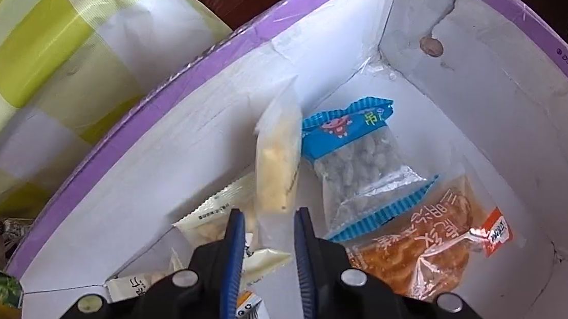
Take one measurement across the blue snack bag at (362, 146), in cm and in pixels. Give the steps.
True size ≈ 7.3 cm
Opposite edges: (349, 105), (387, 221)
Apparent size = sqrt((387 - 349)^2 + (221 - 105)^2) = 122 px
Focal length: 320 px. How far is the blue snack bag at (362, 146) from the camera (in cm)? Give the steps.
Distance = focal length * true size / apparent size = 320 * 7.3 / 122 = 19.1 cm
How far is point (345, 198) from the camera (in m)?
0.171
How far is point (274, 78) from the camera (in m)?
0.161
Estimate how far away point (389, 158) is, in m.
0.169
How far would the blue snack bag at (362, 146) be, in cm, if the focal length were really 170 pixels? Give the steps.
Distance = focal length * true size / apparent size = 170 * 7.3 / 122 = 10.2 cm
